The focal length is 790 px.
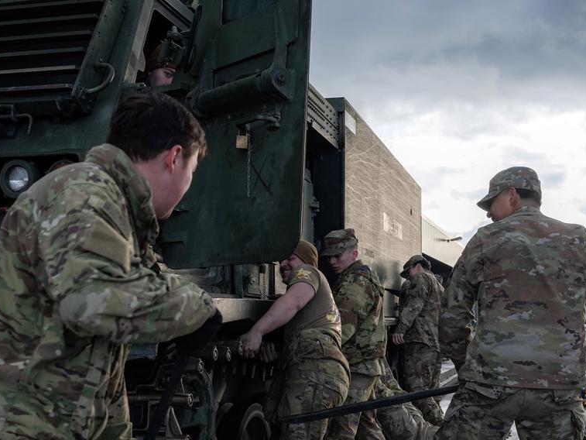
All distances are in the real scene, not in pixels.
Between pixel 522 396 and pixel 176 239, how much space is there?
76.2 inches

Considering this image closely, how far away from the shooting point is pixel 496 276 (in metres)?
4.10

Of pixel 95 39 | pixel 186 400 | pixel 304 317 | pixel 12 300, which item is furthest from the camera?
pixel 304 317

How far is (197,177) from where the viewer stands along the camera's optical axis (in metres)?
4.28

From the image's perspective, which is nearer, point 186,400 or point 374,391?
point 186,400

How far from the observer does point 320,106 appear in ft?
23.1

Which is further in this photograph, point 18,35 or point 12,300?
point 18,35

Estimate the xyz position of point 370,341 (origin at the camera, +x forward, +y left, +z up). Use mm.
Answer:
(5985, -588, -920)

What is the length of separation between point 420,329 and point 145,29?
6310 mm

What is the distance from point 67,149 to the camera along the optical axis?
3.82 metres

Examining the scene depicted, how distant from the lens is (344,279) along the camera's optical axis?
603cm

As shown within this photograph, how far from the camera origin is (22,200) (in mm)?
1879

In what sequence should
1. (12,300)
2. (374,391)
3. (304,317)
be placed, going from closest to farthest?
(12,300), (304,317), (374,391)

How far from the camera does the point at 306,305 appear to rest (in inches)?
198

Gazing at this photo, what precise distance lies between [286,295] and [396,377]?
18.8 ft

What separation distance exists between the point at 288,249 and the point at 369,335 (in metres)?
2.29

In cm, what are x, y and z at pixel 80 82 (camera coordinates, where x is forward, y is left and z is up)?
(396, 107, 69)

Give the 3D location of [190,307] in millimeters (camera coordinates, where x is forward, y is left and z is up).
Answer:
(1877, 243, -207)

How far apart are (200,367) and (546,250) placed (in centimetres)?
185

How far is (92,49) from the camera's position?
13.5 ft

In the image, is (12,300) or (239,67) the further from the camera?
(239,67)

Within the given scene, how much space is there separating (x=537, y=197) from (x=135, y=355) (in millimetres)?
2489

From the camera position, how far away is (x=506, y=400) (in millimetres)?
3918
